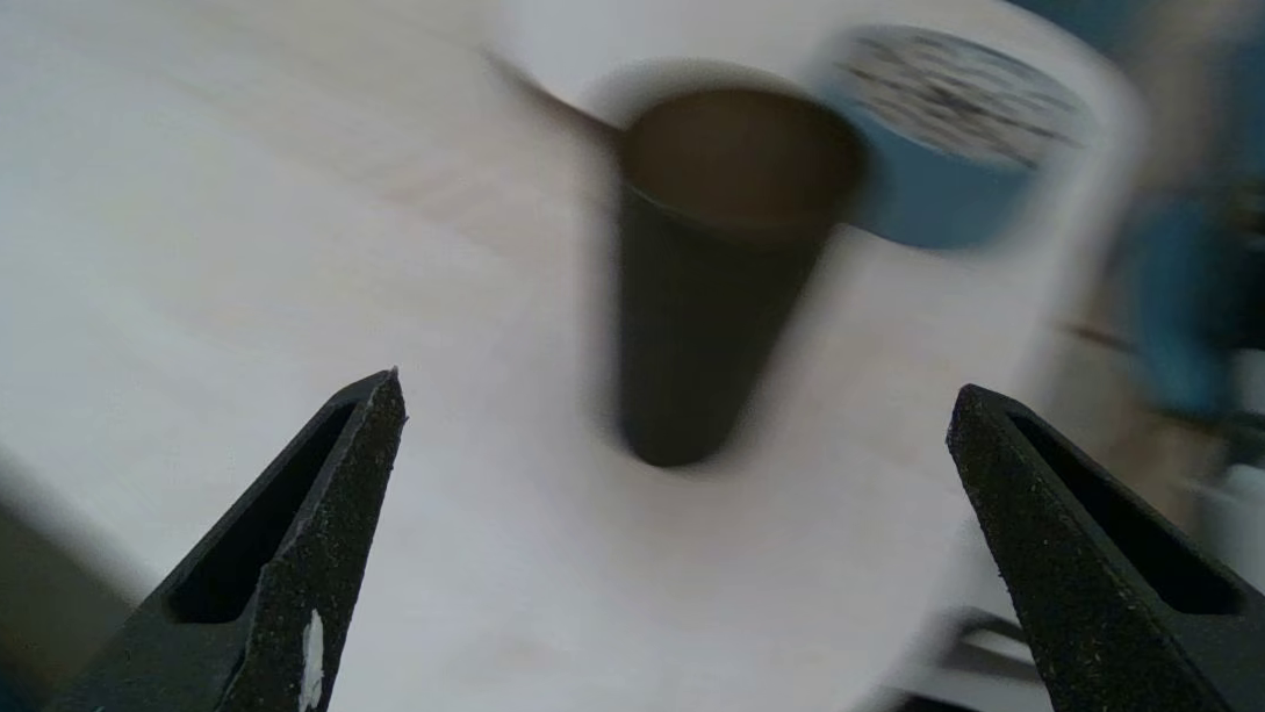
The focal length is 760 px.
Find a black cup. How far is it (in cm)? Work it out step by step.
Position in the image: (744, 160)
Edges: (617, 396), (778, 92)
Size in pixels = √((778 − 617)² + (396 − 92)²) = 344 px
Actual size ≈ 10.8 cm
Distance from the camera = focal length × actual size / size in pixels = 760 × 10.8 / 344 = 23.9 cm
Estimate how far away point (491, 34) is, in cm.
50.4
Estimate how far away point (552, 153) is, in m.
0.420
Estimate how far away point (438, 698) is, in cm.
23.0
